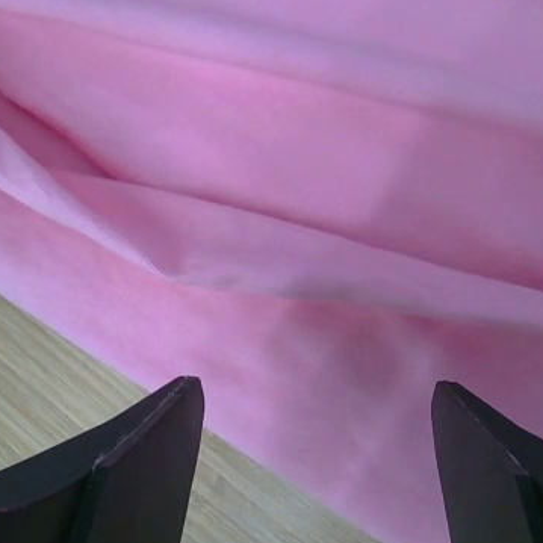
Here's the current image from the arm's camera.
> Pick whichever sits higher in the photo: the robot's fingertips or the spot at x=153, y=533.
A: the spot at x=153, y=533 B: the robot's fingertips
B
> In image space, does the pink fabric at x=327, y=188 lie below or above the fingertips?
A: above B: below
A
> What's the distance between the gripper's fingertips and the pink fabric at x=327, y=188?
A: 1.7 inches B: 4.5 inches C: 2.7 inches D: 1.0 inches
C
